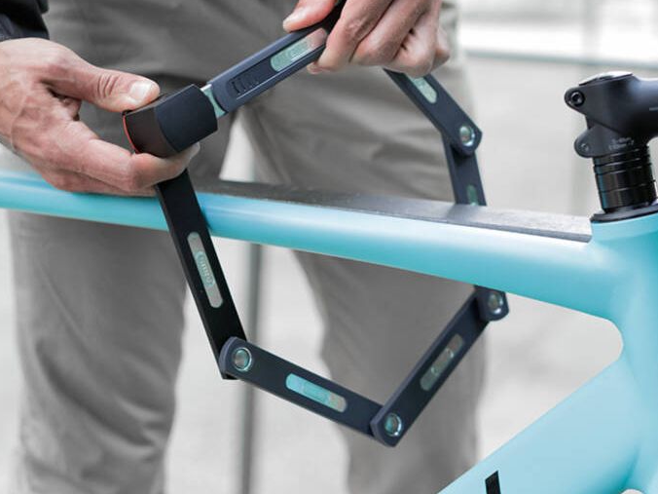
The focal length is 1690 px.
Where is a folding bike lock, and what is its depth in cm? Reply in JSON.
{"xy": [208, 273], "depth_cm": 101.9}
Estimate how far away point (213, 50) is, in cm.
120.3
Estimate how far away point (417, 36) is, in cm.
103.9
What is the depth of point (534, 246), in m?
0.965
